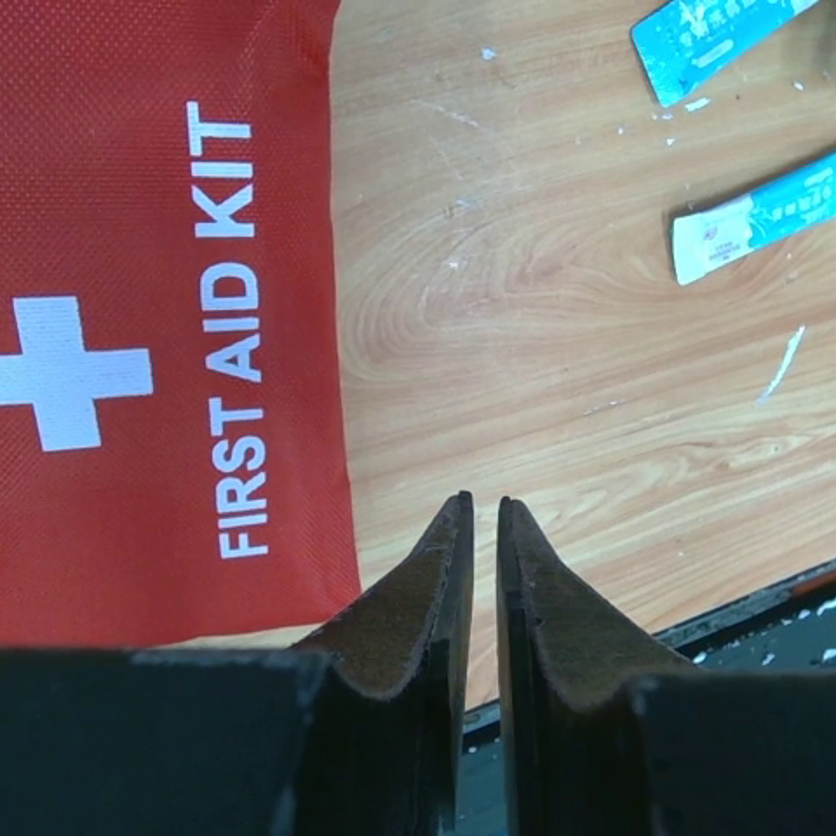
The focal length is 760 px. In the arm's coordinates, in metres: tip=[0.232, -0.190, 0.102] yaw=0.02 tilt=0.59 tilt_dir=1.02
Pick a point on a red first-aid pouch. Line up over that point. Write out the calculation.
Red first-aid pouch: at (39, 235)
Where the gripper would land: (380, 365)
Gap right in the picture ~ -0.077 m
Gap up in the picture ~ 0.050 m
Picture right, in the arm's axes = (cos(yaw), sin(yaw)) = (cos(0.02), sin(0.02)) = (1.000, 0.020)
Picture up, in the arm's axes = (-sin(yaw), cos(yaw)) = (-0.020, 1.000)
Move = gap right * picture right + gap up * picture up = -0.077 * (1.000, 0.020) + 0.050 * (-0.020, 1.000) = (-0.078, 0.048) m
New position = tip + move = (0.232, -0.190) + (-0.078, 0.048) = (0.154, -0.142) m
Distance to move = sqrt((-0.078)**2 + 0.048**2) = 0.092 m
Lined up already (within 0.02 m)? 0.092 >= 0.02, so no
